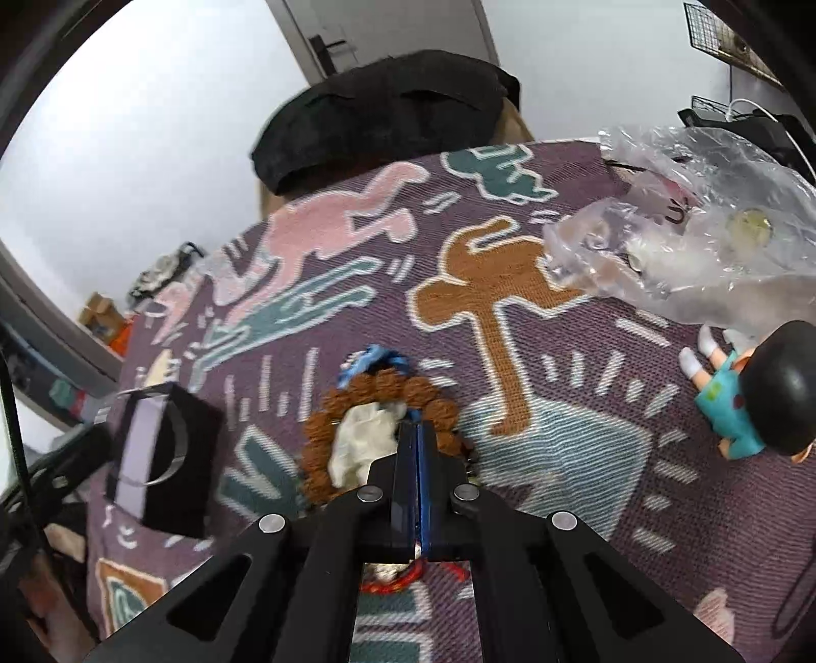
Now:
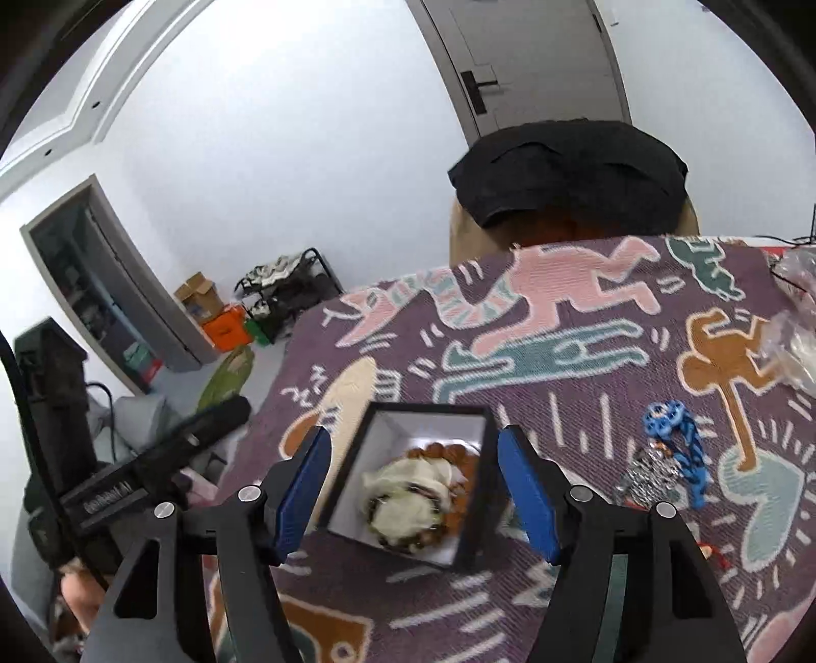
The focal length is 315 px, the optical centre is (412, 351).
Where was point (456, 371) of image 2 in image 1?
[211, 348]
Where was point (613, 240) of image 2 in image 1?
[372, 173]
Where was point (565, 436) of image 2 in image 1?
[269, 400]
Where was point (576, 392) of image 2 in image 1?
[287, 351]
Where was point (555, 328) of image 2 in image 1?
[292, 284]
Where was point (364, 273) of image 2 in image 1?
hidden
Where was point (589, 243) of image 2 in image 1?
[346, 183]
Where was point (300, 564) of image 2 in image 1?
[130, 540]
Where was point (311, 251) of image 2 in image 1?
[188, 245]
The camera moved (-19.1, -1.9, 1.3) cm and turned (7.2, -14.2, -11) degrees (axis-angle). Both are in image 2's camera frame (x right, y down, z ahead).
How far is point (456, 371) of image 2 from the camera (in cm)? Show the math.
Match in image 1: (211, 348)
Lens distortion: too large to triangulate
Estimated depth: about 33.2 cm
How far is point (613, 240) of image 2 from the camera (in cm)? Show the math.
Match in image 1: (372, 173)
Lens distortion: too large to triangulate
Estimated depth: about 33.3 cm
